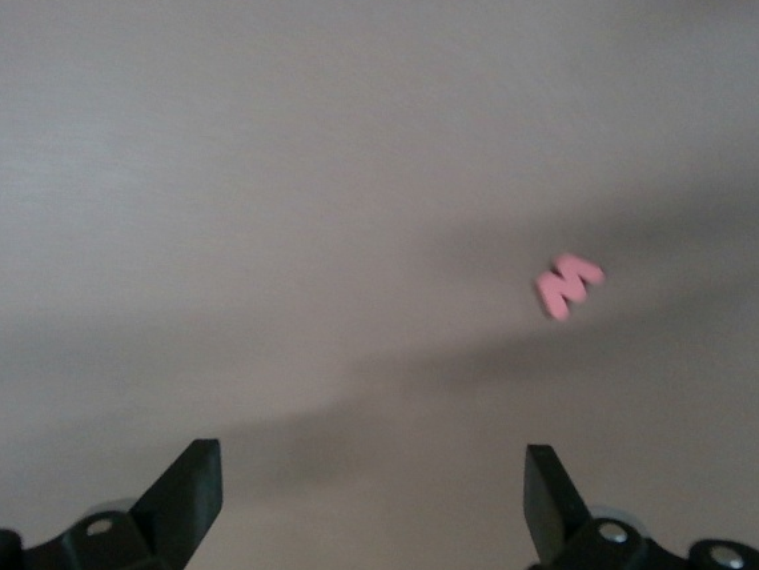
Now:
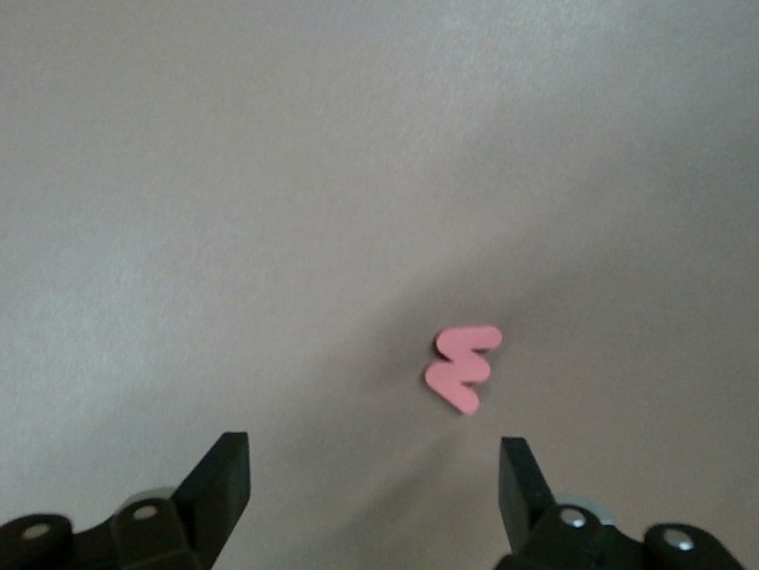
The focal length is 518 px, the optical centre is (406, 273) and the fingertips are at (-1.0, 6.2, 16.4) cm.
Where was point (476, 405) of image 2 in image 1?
[567, 316]
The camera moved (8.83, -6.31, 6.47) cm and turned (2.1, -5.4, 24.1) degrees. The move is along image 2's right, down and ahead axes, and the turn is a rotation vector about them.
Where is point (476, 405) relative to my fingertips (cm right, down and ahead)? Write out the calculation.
Match in image 1: (567, 316)
Lens distortion: small
With the camera's turn undone = (567, 316) rotated by (-2.1, 5.4, -24.1) degrees = (629, 254)
Parallax in x = 629 − 476 = 153 px
Pixels from centre = 629 − 406 = 223 px
Depth = (focal length × move right − pixels from centre × move ahead) / parallax = (518 × 8.83 − 223 × 6.47) / 153 = (4573.94 − 1442.81) / 153 = 3131.13 / 153 = 20.5 cm
Right of the camera = (x − centre x) × depth / focal length = (476 − 406) × 20.5 / 518 = 2.8 cm
Down from the camera = (y − centre y) × depth / focal length = (405 − 273) × 20.5 / 518 = 5.2 cm
From the fingertips = (right, down, depth) − fingertips = (2.8, 5.2, 20.5) − (-1.0, 6.2, 16.4) = (3.8, -1.0, 4.1) cm
Between the fingers? no
